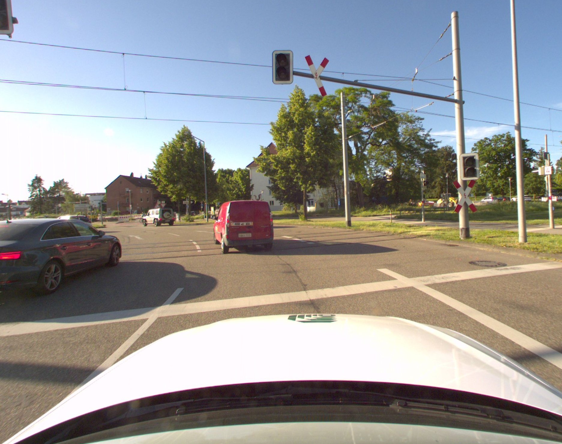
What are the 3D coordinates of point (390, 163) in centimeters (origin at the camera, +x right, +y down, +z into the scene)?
(1407, -734, 3558)

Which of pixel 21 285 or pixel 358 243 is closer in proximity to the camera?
pixel 21 285

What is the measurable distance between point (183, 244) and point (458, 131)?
12175mm

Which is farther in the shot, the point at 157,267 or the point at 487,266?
the point at 157,267

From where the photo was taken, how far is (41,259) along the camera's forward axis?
5684mm

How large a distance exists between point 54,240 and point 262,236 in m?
5.24

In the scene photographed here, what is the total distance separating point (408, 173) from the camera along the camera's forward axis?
33897mm

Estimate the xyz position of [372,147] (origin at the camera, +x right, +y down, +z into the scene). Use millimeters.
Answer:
(11578, -9195, 34915)

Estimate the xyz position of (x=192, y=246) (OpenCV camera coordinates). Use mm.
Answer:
(-3470, 948, 12159)

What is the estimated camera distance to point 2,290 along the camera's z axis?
16.7 ft

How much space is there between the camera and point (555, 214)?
19221mm

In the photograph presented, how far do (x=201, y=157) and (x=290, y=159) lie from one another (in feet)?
64.1

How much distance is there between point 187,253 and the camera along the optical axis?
1029 cm

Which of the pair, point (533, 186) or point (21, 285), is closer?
point (21, 285)

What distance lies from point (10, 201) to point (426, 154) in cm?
5228

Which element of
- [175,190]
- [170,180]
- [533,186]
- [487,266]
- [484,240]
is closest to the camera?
[487,266]

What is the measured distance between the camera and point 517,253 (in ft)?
24.9

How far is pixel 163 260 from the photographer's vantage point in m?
9.12

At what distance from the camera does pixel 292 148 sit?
21.9 metres

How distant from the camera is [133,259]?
949cm

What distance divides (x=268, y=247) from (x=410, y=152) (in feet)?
98.1

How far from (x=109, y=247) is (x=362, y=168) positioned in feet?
81.3

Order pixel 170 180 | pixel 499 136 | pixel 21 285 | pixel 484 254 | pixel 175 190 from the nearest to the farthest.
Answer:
1. pixel 21 285
2. pixel 484 254
3. pixel 170 180
4. pixel 175 190
5. pixel 499 136
